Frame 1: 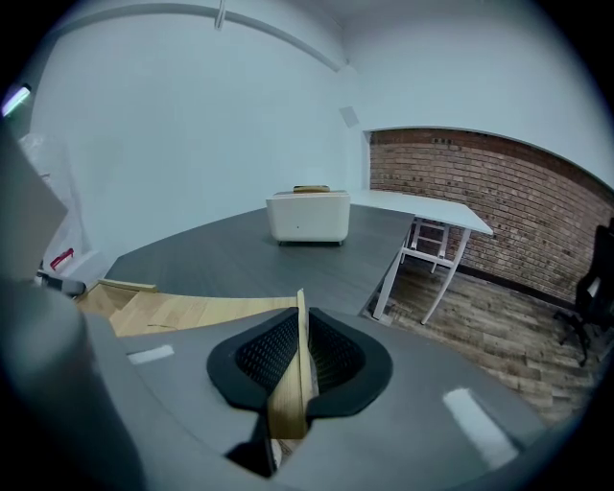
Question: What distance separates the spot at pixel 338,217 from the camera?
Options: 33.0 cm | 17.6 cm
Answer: 33.0 cm

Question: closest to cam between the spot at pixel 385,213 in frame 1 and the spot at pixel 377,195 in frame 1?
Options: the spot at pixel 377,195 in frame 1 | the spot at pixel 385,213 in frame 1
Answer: the spot at pixel 385,213 in frame 1

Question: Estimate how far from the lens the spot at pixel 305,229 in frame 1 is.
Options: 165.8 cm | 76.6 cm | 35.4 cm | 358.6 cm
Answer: 35.4 cm

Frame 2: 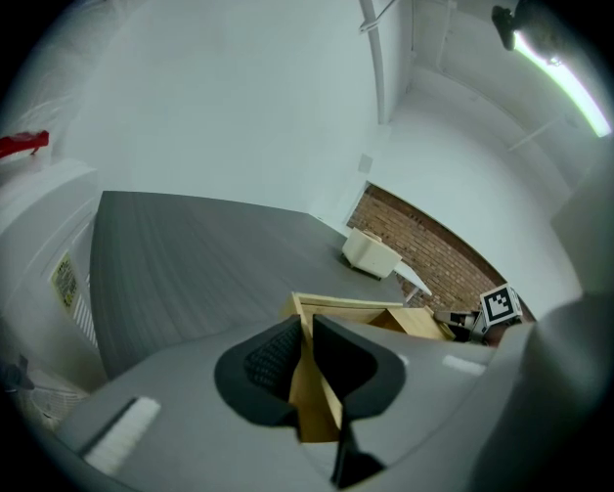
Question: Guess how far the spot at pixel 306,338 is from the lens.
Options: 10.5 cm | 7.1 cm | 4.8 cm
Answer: 10.5 cm

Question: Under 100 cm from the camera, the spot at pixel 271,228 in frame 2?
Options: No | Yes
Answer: Yes

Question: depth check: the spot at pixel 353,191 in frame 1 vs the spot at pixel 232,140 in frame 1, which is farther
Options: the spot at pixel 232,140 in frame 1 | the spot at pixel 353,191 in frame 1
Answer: the spot at pixel 353,191 in frame 1

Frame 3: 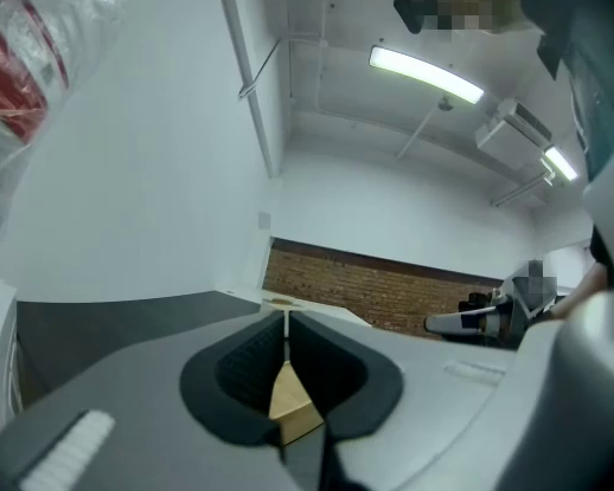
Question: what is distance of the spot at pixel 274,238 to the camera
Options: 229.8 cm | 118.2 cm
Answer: 229.8 cm

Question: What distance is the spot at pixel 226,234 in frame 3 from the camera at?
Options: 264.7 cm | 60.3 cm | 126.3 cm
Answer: 126.3 cm

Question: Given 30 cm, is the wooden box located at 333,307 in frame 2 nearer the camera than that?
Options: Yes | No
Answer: Yes

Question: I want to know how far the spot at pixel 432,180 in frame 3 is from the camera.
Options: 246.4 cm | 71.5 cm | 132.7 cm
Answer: 246.4 cm

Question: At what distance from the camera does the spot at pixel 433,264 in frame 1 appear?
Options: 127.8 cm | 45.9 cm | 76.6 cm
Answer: 127.8 cm

